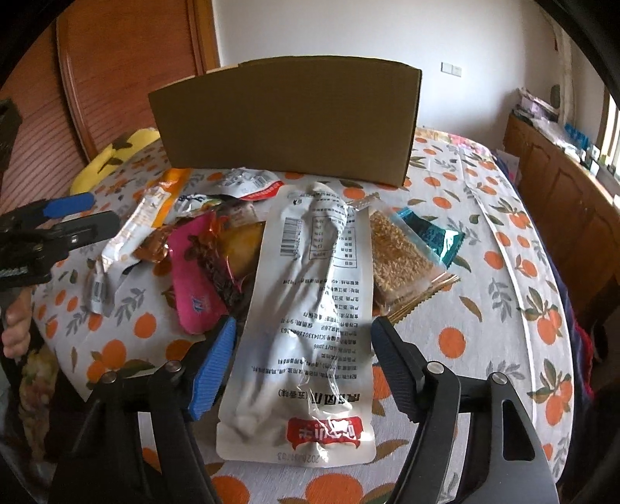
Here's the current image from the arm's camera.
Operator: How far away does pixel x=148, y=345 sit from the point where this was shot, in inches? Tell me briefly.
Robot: I'd estimate 5.0 inches.
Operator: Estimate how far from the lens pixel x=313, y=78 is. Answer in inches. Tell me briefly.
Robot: Close to 6.3 inches.
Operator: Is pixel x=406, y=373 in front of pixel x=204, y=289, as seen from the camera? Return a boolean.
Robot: True
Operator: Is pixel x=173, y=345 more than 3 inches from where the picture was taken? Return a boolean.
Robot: True
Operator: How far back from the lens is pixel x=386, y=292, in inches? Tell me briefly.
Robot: About 5.1 inches.
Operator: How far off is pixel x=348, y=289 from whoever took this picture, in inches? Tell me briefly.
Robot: 4.5 inches, roughly.
